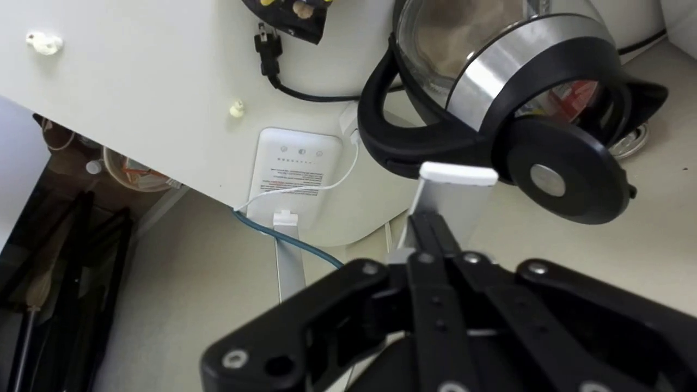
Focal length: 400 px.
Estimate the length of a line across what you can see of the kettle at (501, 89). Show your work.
Physical size ≈ 22.8 cm
Edge pixels: (382, 58), (638, 126)
Size in pixels = √((638 − 382)² + (126 − 58)²) = 265 px
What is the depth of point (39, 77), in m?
0.41
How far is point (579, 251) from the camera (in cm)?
47.7
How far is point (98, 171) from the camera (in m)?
0.86
